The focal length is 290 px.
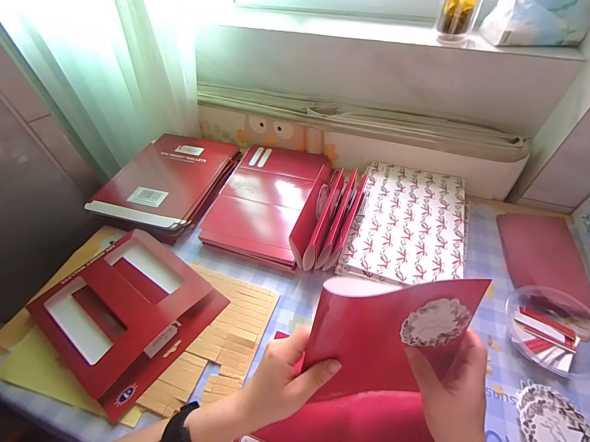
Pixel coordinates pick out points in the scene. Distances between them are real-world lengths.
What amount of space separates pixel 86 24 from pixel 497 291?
110.7 centimetres

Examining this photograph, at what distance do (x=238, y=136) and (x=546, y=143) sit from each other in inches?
23.86

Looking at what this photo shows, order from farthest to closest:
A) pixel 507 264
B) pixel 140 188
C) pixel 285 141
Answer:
pixel 285 141, pixel 140 188, pixel 507 264

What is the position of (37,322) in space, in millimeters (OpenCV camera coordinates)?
(-372, 147, 422)

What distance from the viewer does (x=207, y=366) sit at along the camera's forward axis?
0.386 meters

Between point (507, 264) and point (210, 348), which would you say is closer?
point (210, 348)

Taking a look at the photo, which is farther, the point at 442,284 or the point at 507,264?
the point at 507,264

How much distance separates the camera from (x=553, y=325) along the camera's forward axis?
0.403m

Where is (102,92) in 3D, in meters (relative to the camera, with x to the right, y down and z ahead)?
(-0.458, -0.307, 0.695)

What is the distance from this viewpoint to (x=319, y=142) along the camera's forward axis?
2.048 ft

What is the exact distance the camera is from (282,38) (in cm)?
62.1

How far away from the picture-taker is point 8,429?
0.737 metres

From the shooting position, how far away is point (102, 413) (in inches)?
13.79

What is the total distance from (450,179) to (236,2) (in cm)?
61.2

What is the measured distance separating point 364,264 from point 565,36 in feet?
1.616

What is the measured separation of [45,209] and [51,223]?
4.0 centimetres

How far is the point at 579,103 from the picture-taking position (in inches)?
17.64

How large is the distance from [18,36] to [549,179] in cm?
128.0

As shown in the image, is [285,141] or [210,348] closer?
[210,348]

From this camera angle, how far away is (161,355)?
0.392m

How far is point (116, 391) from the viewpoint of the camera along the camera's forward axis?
1.176 ft

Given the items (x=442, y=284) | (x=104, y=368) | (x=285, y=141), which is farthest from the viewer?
(x=285, y=141)

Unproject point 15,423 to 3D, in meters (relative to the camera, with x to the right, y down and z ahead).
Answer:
(-0.712, 0.519, 0.745)
